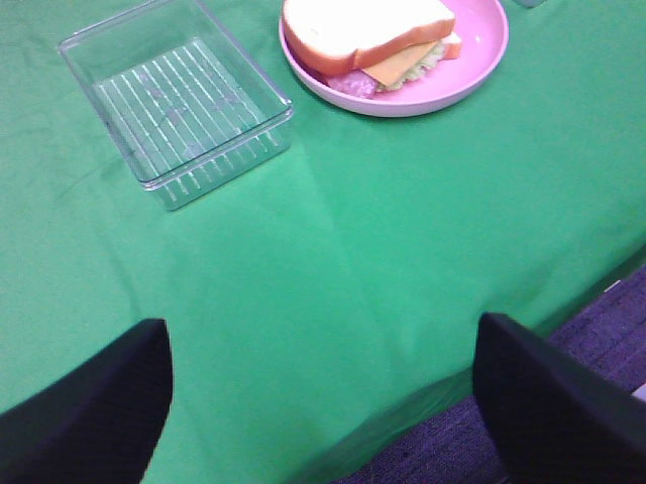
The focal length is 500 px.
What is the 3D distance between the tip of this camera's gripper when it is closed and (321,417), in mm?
226

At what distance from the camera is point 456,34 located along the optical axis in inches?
19.15

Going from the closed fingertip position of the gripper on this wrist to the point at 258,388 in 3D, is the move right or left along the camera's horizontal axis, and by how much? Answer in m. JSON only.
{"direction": "left", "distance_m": 0.042}

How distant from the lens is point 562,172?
0.412 m

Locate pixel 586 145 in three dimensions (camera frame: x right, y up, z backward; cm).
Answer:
(22.5, 6.3, -42.5)

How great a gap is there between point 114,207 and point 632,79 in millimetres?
472

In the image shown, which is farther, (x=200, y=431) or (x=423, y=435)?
(x=423, y=435)

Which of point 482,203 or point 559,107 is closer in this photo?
point 482,203

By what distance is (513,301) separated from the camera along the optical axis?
364 mm

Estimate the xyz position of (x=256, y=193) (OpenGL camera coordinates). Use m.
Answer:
(-0.053, 0.022, -0.413)

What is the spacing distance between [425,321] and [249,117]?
23.6cm

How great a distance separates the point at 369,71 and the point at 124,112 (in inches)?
8.93

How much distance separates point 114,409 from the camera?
0.296 ft

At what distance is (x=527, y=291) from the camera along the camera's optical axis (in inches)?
14.41

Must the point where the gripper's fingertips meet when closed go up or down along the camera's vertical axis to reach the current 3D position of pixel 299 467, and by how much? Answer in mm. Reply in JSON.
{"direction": "down", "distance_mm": 123}

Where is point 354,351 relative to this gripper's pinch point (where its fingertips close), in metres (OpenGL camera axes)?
(0.024, -0.060, -0.225)

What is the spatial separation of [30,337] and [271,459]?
0.193m

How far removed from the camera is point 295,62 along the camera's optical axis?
447 millimetres

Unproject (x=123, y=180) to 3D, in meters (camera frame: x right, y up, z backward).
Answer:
(-0.167, 0.033, -0.424)

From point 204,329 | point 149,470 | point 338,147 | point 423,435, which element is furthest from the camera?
point 423,435

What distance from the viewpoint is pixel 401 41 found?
16.94 inches

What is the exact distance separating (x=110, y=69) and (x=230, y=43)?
13.2cm

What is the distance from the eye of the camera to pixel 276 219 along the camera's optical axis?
0.400m

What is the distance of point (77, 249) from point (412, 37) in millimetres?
327

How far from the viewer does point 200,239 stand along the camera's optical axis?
393 millimetres

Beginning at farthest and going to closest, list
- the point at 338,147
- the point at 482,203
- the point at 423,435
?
the point at 423,435 → the point at 338,147 → the point at 482,203

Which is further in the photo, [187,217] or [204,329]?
[187,217]
